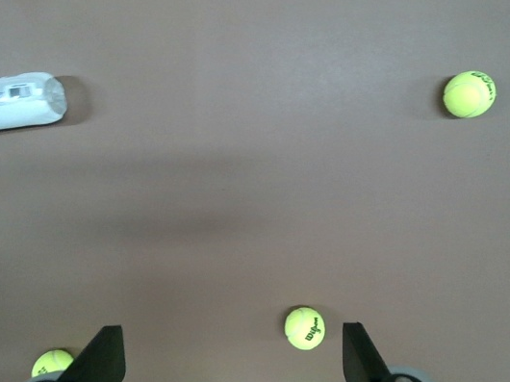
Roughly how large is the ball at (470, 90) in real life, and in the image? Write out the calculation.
Real size ~ 6.5 cm
Edges: (470, 71), (470, 117)
Size in pixels = 117 - 71 = 46 px
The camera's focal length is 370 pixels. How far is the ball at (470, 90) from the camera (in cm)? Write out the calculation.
Depth = focal length * real size / size in pixels = 370 * 6.5 / 46 = 52.3 cm
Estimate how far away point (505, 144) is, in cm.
59.6
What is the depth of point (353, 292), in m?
0.663
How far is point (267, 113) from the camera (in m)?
0.593
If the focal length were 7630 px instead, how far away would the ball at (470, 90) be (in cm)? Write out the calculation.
Depth = focal length * real size / size in pixels = 7630 * 6.5 / 46 = 1078.2 cm
